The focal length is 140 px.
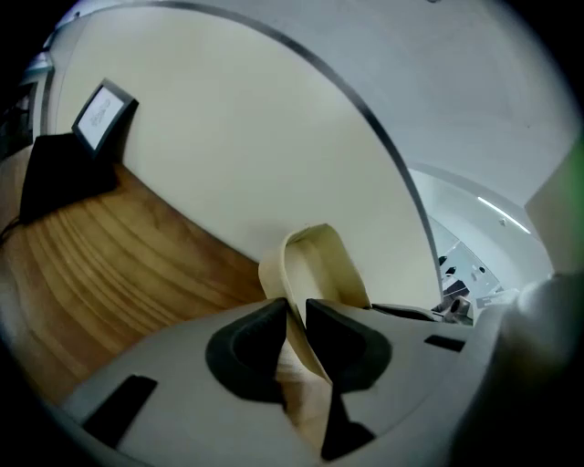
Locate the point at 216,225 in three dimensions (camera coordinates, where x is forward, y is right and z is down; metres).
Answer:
(0.192, -0.117, -0.010)

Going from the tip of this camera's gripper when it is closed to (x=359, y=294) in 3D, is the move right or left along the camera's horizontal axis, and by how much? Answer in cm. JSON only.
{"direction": "right", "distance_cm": 7.2}

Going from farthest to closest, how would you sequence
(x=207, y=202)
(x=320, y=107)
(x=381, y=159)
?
1. (x=207, y=202)
2. (x=381, y=159)
3. (x=320, y=107)

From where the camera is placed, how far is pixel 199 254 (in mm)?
160

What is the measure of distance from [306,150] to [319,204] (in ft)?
0.228

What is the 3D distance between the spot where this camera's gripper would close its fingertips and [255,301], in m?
0.101

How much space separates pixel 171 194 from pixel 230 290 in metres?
0.166

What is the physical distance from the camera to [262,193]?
169mm

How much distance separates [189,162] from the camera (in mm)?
141

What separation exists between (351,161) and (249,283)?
21.3cm

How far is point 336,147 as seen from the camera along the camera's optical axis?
0.460 ft

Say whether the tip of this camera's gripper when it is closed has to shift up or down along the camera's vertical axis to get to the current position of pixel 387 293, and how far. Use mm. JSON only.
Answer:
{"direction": "down", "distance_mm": 109}

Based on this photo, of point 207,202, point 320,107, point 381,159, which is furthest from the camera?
point 207,202

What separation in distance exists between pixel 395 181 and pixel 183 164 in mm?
286

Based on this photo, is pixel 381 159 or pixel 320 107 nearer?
pixel 320 107

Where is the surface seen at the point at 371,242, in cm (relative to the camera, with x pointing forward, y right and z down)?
(21.3, 13.0, 1.7)

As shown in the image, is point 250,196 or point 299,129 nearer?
point 299,129

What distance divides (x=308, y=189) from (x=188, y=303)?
0.630 ft

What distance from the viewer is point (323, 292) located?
0.153 meters

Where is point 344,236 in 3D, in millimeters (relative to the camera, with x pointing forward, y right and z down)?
(206, 78, 7)

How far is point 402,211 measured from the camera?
0.598ft

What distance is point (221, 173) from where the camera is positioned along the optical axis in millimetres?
153

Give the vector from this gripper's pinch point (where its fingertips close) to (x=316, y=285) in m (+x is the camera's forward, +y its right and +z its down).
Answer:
(0.043, 0.018, 0.008)

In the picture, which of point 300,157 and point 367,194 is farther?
point 367,194

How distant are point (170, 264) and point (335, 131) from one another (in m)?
0.241

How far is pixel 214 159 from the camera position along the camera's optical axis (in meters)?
0.143

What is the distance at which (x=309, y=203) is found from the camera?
0.582 ft
